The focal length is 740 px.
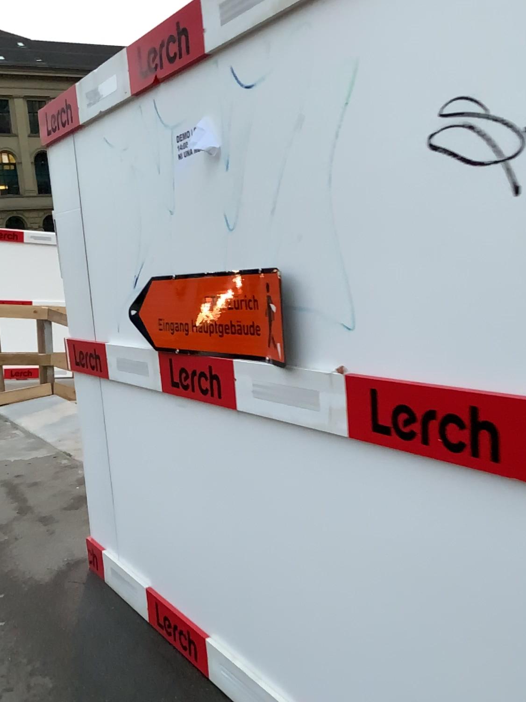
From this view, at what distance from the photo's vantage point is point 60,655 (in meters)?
2.71

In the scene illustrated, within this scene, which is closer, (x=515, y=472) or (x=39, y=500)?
(x=515, y=472)

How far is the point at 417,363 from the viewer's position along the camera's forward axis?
1503mm

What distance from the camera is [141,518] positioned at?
9.62 ft

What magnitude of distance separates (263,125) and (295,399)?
2.22 feet

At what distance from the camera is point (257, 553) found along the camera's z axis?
7.09 feet

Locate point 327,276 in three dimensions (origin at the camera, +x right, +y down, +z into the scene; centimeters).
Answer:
(15, -17, 172)

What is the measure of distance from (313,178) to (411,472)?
690 mm

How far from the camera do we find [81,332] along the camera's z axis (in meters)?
3.08

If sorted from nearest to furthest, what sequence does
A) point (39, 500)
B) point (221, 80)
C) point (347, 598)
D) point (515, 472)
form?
1. point (515, 472)
2. point (347, 598)
3. point (221, 80)
4. point (39, 500)

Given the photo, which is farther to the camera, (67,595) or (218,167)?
(67,595)

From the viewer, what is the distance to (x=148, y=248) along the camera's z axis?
2.56m

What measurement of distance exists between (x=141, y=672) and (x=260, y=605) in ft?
2.14

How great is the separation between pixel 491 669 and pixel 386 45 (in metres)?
1.21

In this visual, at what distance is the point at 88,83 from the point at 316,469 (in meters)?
1.68

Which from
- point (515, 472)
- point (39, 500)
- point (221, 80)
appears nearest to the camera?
point (515, 472)

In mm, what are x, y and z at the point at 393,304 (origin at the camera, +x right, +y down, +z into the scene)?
(268, -95, 1540)

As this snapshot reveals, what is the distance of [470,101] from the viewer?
4.26 ft

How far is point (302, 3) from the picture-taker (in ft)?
5.38

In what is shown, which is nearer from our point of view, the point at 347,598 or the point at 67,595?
the point at 347,598

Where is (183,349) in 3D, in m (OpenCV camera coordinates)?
(-0.25, 0.00, 2.32)

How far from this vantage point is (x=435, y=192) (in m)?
1.40

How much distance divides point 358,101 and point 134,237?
4.41 ft
